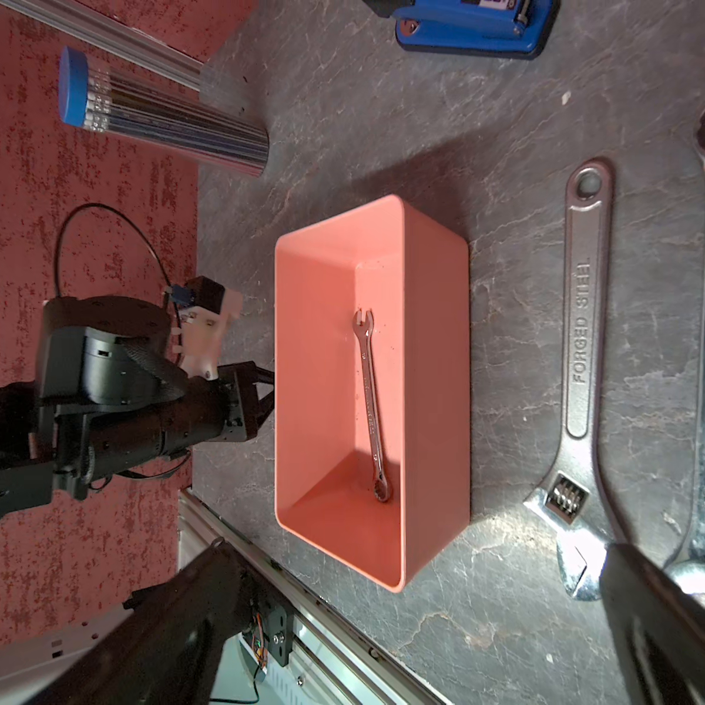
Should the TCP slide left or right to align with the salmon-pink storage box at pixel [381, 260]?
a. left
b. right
a.
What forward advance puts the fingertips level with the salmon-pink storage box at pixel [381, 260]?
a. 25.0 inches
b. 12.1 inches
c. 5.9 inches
b.
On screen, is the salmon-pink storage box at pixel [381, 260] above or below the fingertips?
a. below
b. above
b.
